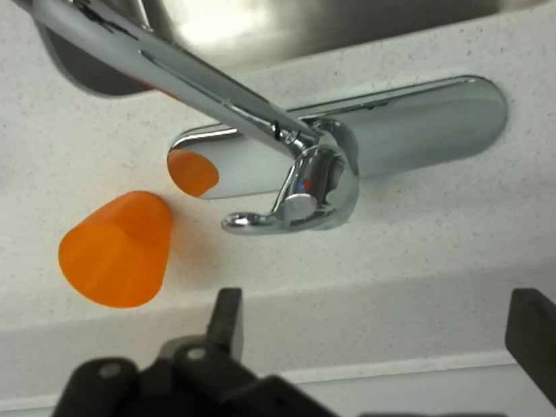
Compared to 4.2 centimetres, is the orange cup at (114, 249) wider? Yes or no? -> Yes
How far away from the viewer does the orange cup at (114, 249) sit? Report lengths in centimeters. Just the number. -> 41.3
